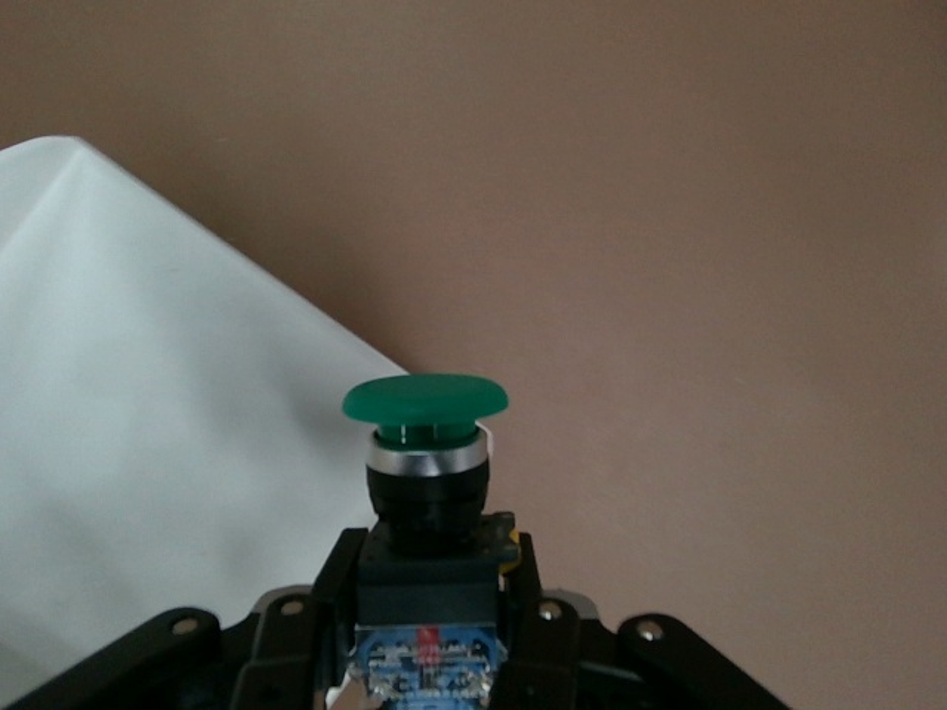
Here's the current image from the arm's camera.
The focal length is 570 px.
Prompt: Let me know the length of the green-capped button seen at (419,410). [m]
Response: Maybe 0.039 m.

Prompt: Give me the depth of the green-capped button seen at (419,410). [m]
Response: It's roughly 0.140 m from the lens.

